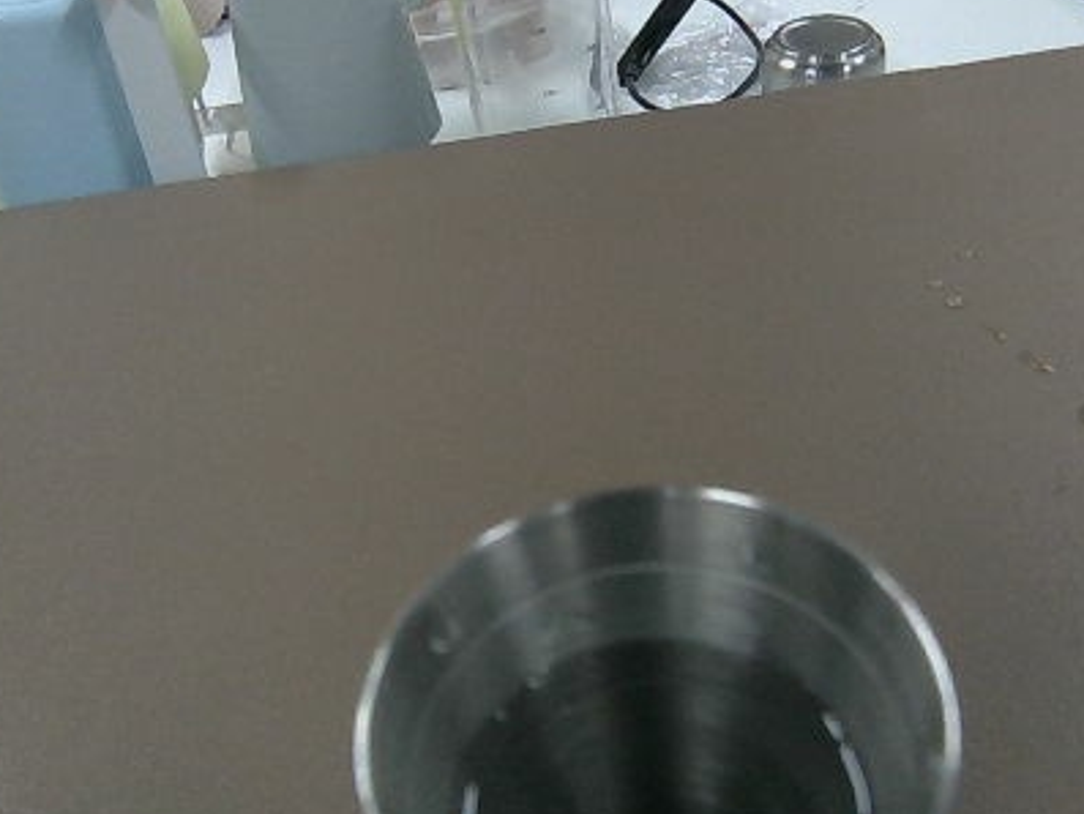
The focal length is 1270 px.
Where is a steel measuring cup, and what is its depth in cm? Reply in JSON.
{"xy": [659, 763], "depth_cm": 13.3}
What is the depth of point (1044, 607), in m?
0.25
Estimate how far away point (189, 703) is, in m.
0.25
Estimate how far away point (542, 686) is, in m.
0.12
